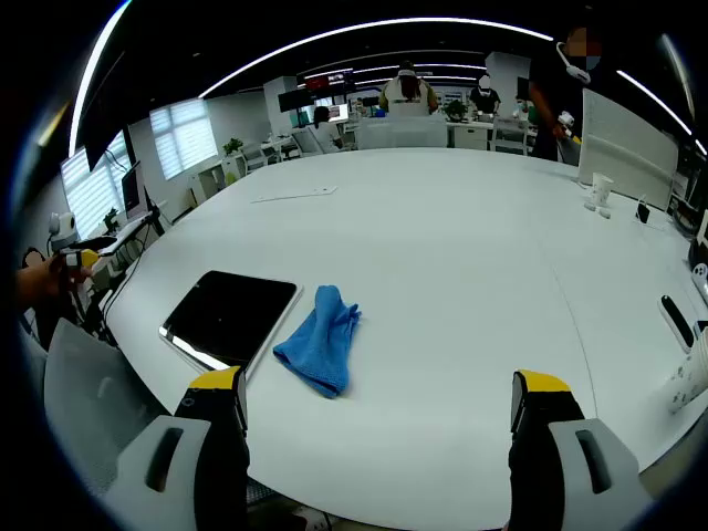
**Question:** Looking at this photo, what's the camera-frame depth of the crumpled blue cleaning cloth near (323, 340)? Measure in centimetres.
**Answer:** Somewhere near 20.8 cm.

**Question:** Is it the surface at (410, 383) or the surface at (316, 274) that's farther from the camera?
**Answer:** That's the surface at (316, 274).

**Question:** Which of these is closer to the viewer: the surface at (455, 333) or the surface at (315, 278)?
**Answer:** The surface at (455, 333) is closer to the camera.

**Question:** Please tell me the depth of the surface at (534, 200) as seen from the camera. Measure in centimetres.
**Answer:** 43.9 cm, roughly.

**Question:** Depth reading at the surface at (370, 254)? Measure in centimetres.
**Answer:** Around 34.4 cm.

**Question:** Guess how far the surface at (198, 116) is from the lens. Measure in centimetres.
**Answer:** The depth is 316.5 cm.

